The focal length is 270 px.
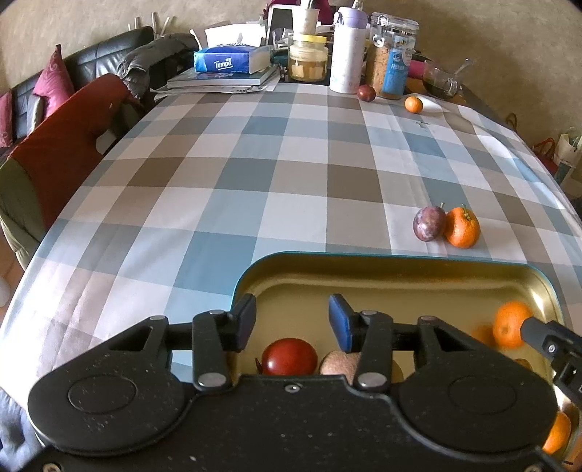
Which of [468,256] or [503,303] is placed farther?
[468,256]

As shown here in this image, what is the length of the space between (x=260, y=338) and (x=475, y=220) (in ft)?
0.759

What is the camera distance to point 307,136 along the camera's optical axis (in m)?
0.370

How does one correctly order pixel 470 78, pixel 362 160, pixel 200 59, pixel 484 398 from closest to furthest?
pixel 484 398 < pixel 362 160 < pixel 200 59 < pixel 470 78

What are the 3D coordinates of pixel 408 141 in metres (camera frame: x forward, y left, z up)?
(0.380, -0.180, 0.150)

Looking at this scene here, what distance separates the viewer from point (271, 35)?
705 mm

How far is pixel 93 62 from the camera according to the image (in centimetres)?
114.0

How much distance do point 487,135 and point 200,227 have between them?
22.03 inches

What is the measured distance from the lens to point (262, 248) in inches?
9.50

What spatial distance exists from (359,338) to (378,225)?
18.4 cm

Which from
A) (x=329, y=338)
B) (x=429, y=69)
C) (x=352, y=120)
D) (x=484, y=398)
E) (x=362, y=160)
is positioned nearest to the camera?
(x=484, y=398)

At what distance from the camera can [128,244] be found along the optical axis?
238 millimetres

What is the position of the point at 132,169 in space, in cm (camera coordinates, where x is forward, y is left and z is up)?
(31.8, 22.2, 9.3)

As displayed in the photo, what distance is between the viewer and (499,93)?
1.247m

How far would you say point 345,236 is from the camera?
25.3cm

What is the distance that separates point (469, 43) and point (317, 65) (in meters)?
1.424

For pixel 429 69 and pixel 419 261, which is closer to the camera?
pixel 419 261

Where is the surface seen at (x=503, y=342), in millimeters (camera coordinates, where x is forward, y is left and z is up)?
(157, -169, -85)

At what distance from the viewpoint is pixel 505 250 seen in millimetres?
246

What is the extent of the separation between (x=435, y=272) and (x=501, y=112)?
6.490ft

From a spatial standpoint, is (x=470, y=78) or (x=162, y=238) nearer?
(x=162, y=238)

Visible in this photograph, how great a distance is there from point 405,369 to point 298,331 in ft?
0.278

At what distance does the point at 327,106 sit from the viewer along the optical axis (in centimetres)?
44.5
